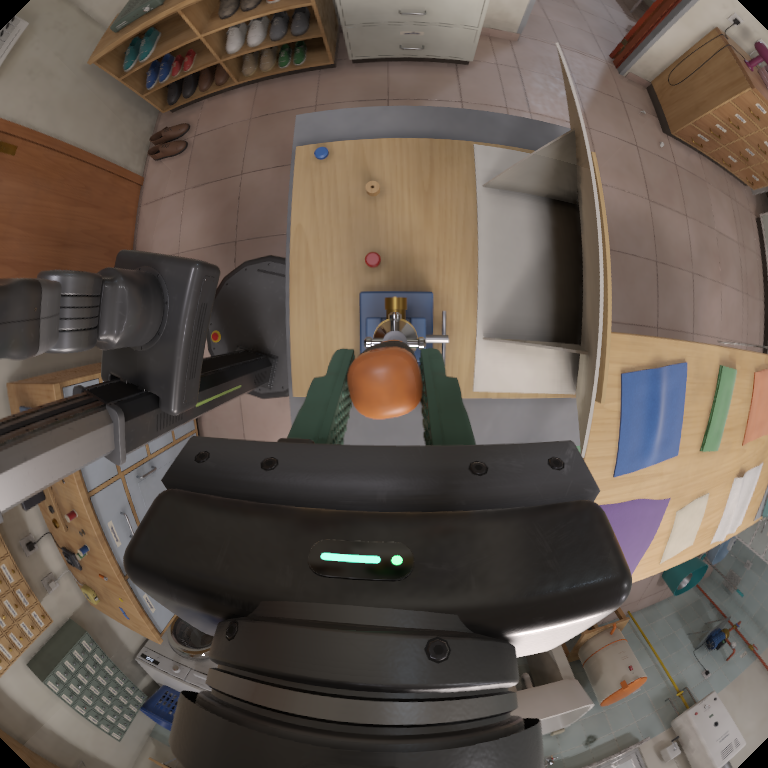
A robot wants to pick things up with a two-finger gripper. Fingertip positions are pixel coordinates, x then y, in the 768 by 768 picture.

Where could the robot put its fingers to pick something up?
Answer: [[309, 160], [335, 148]]

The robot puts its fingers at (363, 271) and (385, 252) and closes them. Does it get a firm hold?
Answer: Yes

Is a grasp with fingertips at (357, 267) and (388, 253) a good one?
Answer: Yes

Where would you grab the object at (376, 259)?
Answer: [[358, 266], [387, 253]]

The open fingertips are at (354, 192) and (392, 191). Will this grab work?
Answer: Yes

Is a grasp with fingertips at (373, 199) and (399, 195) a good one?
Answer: No

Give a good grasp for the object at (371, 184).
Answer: [[360, 193], [386, 187]]

